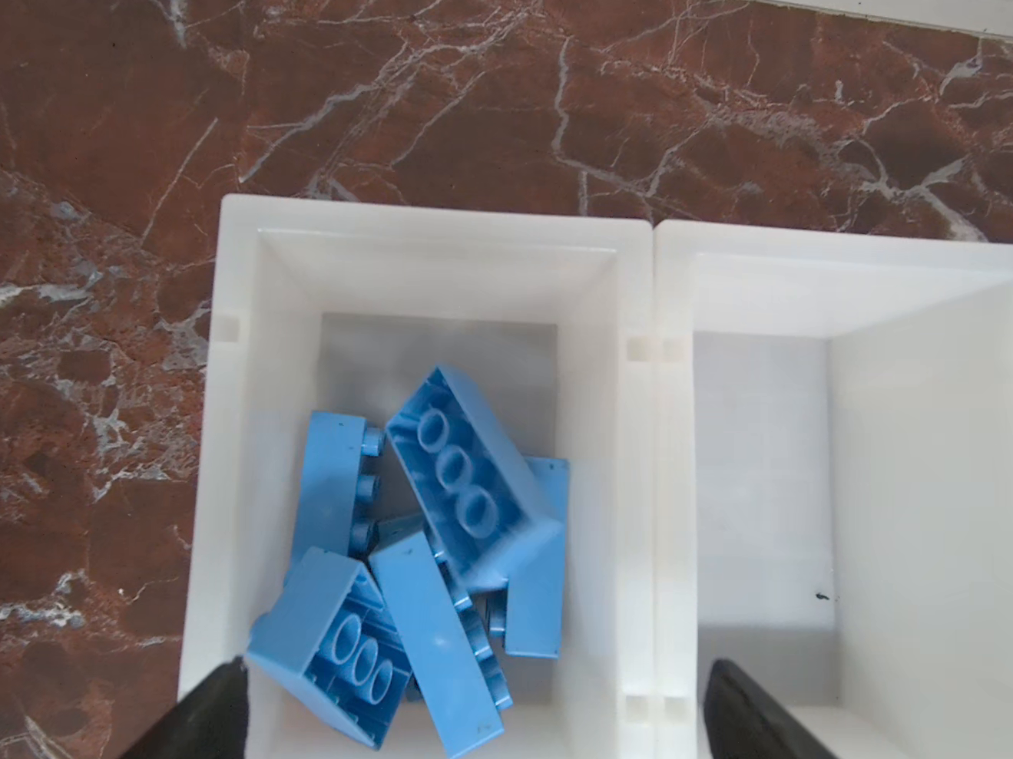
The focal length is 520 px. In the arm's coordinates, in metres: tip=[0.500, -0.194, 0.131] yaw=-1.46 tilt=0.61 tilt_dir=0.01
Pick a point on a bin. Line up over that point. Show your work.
Bin: pixel (234, 500)
Going straight down, the gripper lands at: (454, 607)
Error right in the picture ≈ -0.058 m
Error up in the picture ≈ 0.033 m
Picture right, in the arm's axes = (cos(yaw), sin(yaw)) = (cos(-1.46), sin(-1.46)) = (0.111, -0.994)
Picture up, in the arm's axes = (-sin(yaw), cos(yaw)) = (0.994, 0.111)
Move = error right * picture right + error up * picture up = -0.058 * (0.111, -0.994) + 0.033 * (0.994, 0.111) = (0.026, 0.061) m
Target = tip + move = (0.500, -0.194) + (0.026, 0.061) = (0.526, -0.133) m
Distance to move = sqrt(0.026^2 + 0.061^2) = 0.066 m
Lined up before the move (within 0.02 m)? 0.066 >= 0.02, so no
